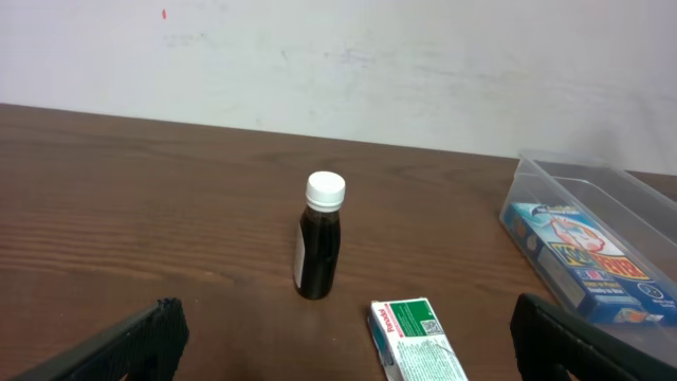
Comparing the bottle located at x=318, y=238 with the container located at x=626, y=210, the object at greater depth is the container.
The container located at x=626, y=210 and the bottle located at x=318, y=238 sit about 37.1 centimetres from each other.
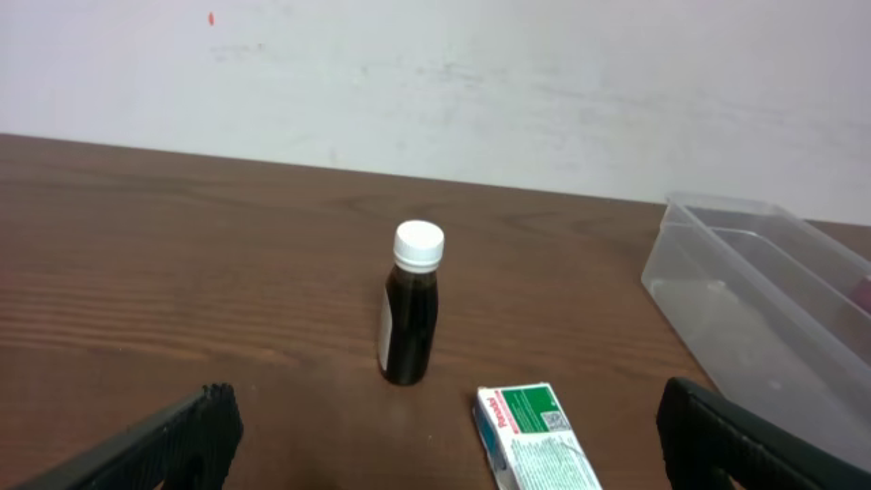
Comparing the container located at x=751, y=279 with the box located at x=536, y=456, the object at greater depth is the container.
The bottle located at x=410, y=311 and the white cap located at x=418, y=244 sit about 4.6 centimetres from each other.
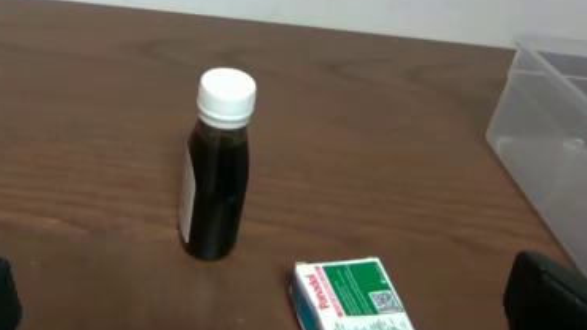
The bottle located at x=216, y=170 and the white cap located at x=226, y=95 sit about 4.4 centimetres from each other.
